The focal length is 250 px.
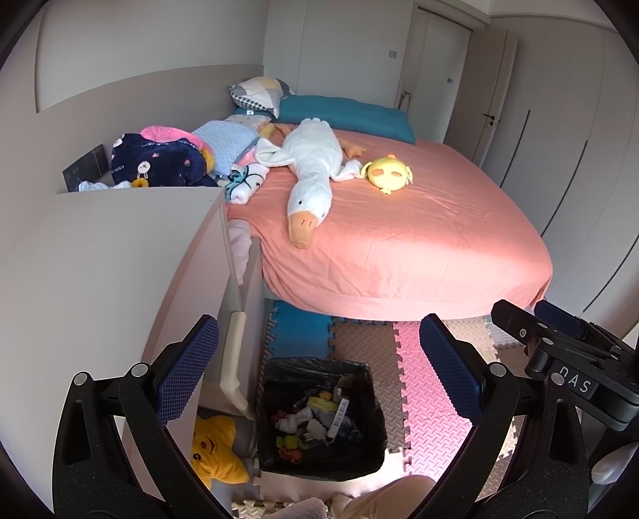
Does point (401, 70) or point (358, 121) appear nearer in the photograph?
point (358, 121)

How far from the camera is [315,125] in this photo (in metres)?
1.070

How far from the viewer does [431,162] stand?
1.422 metres

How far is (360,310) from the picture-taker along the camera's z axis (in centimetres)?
98.0

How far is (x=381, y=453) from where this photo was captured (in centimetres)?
48.8

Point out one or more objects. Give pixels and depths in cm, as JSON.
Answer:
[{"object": "black bag", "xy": [320, 415], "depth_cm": 69.5}, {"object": "beige cabinet", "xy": [108, 256], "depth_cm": 21.7}]

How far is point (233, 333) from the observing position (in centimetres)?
50.5

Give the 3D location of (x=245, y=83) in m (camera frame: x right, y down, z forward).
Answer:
(-0.559, -1.275, 1.448)

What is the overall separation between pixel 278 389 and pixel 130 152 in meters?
0.817

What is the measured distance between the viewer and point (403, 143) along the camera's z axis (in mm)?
1642

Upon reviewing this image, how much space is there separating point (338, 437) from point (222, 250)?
27.35 inches

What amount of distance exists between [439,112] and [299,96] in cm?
301.6

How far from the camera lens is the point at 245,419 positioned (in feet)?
2.302

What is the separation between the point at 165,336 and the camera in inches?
7.68

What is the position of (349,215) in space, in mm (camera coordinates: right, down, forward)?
(98, -132, 826)

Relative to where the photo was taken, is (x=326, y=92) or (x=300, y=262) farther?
(x=326, y=92)

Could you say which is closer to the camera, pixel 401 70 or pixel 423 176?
pixel 423 176

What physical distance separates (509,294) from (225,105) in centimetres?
203.1
